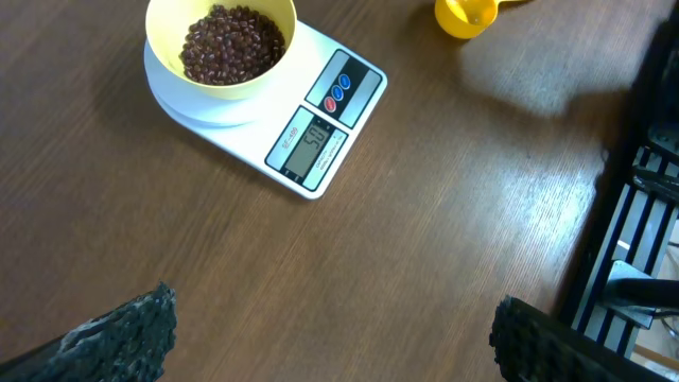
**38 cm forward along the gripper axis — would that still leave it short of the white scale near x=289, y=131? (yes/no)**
No

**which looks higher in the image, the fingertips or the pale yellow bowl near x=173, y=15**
The pale yellow bowl near x=173, y=15

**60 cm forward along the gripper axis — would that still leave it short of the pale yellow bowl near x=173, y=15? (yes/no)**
No

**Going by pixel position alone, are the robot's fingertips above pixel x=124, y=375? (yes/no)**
Yes

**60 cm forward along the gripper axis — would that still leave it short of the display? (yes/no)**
No

